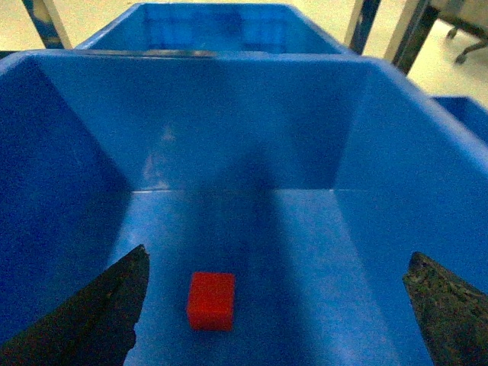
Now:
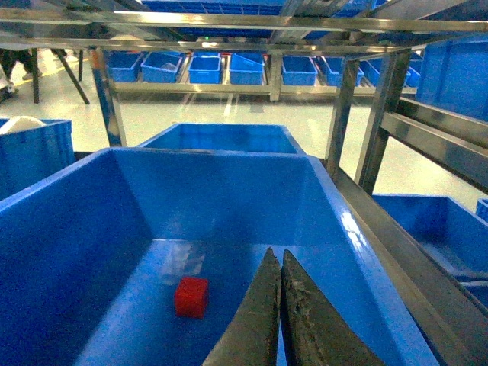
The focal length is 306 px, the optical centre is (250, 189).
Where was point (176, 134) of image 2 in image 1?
[139, 21]
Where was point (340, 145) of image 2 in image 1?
[367, 31]
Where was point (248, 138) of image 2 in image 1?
[242, 25]
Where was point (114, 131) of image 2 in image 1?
[44, 17]
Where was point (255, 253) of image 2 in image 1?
[284, 205]
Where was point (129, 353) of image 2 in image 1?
out of view
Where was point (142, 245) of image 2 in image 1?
[118, 204]
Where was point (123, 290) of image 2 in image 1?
hidden
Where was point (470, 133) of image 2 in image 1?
out of view
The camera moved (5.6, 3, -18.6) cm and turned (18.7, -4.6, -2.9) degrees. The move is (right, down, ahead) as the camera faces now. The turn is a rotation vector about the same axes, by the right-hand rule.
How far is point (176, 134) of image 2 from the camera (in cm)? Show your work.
In image 1: (139, 21)
Lens distortion: small
With the camera's turn undone = (139, 21) rotated by (-18.7, 4.6, 2.9) degrees = (182, 133)
Shift in x = 182 − 176 = 6 px, too small to triangulate
Depth by eye ≈ 85.6 cm
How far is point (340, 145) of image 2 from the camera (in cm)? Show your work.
In image 1: (367, 31)
Lens distortion: small
With the camera's turn undone = (367, 31) rotated by (-18.7, 4.6, 2.9) degrees = (388, 146)
Shift in x = 388 − 340 = 48 px
Pixels from centre = 388 − 250 = 138 px
Depth = (focal length × move right − pixels from centre × move ahead) ÷ shift = (306 × 5.6 − 138 × (-18.6)) ÷ 48 = (1713.6 − (-2566.8)) ÷ 48 = 4280.4 ÷ 48 = 89.2 cm
